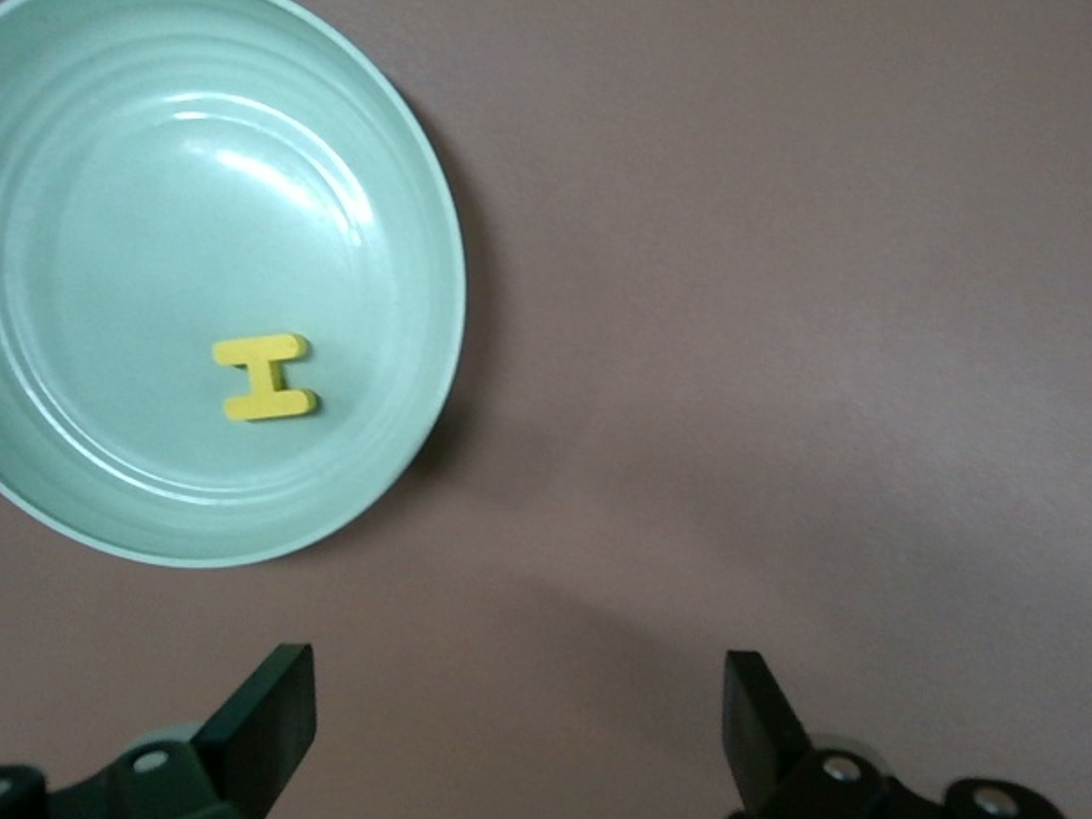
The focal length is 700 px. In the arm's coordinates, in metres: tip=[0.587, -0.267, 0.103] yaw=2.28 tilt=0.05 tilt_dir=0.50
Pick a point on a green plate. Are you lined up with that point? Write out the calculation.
Green plate: pixel (209, 175)
Going straight down, the gripper lands at: (541, 540)
Offset right in the image ≈ -0.116 m
Offset up in the image ≈ 0.139 m
Image right, in the arm's axes = (cos(yaw), sin(yaw)) = (cos(2.28), sin(2.28)) = (-0.651, 0.759)
Image up, in the arm's axes = (-sin(yaw), cos(yaw)) = (-0.759, -0.651)
Move = offset right × image right + offset up × image up = -0.116 × (-0.651, 0.759) + 0.139 × (-0.759, -0.651) = (-0.030, -0.179) m
New position = tip + move = (0.587, -0.267) + (-0.030, -0.179) = (0.557, -0.446) m
Length of the move = √((-0.030)² + (-0.179)²) = 0.181 m
Lined up (within 0.02 m)? 0.181 ≥ 0.02, so no
